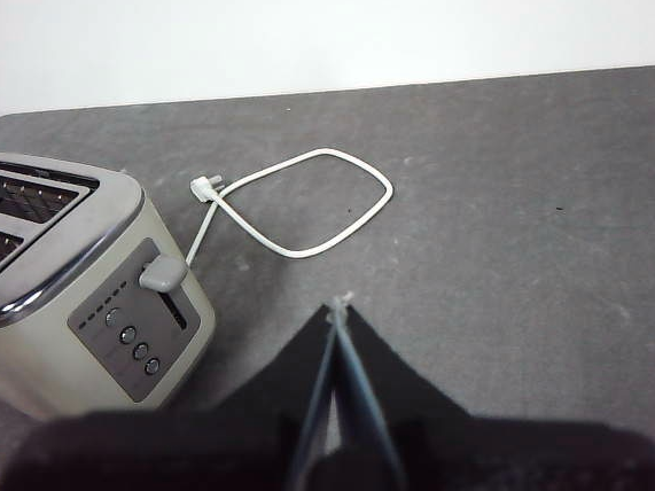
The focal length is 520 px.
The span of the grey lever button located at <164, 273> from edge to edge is 3 cm.
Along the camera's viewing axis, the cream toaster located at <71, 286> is 34 cm out.
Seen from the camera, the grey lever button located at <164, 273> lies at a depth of 38 cm.
